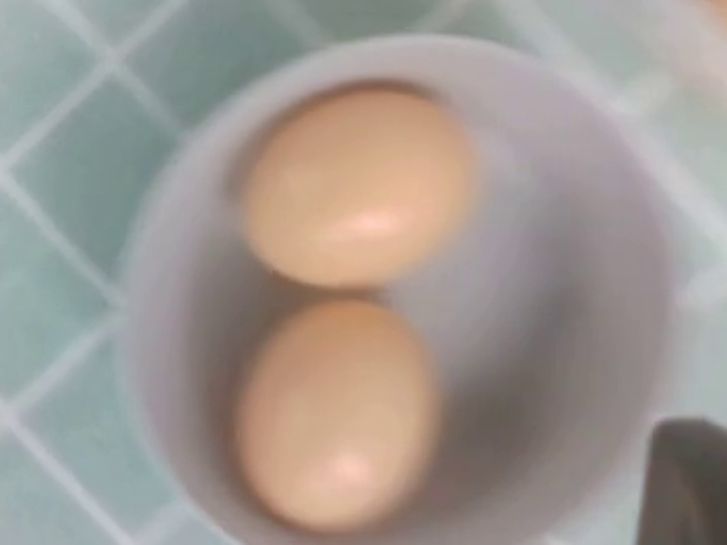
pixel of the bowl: (180, 281)
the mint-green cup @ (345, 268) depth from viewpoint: not in the image
